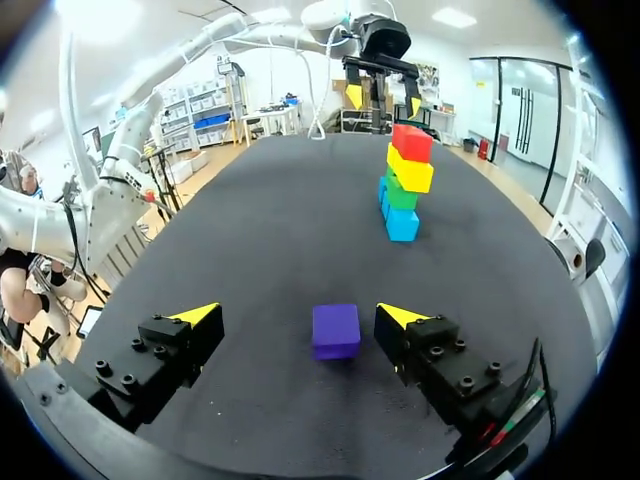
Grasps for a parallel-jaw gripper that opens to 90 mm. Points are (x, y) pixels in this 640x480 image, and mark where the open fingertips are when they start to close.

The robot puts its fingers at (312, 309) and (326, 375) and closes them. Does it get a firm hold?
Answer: Yes

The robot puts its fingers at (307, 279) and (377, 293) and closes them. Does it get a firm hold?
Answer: No

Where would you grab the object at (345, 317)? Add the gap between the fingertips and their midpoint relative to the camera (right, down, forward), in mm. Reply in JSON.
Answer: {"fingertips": [[298, 339], [369, 335]], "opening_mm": 52, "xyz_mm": [20, 76, 138]}

